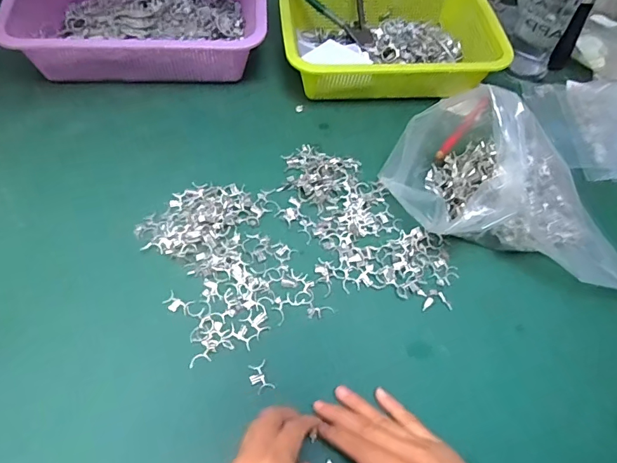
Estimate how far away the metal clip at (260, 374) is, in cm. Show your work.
Edge pixels: (262, 360), (273, 389)
Real size: about 2.6 cm
Apparent size = sqrt((273 - 262)^2 + (389 - 360)^2) = 31 px
Focal length: about 470 px
Depth = focal length * real size / apparent size = 470 * 2.6 / 31 = 39.4 cm
